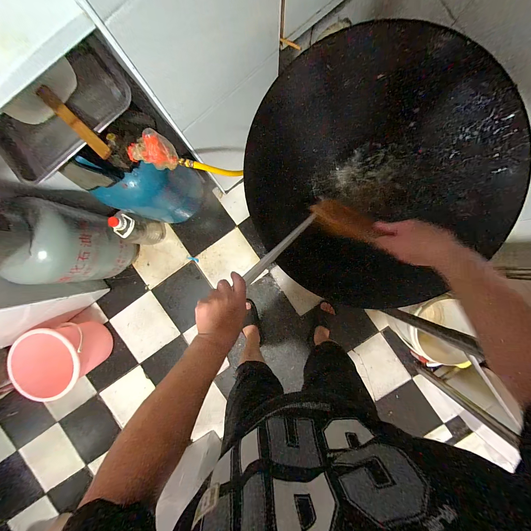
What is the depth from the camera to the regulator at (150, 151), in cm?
63.8
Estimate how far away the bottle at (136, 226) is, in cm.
114.8
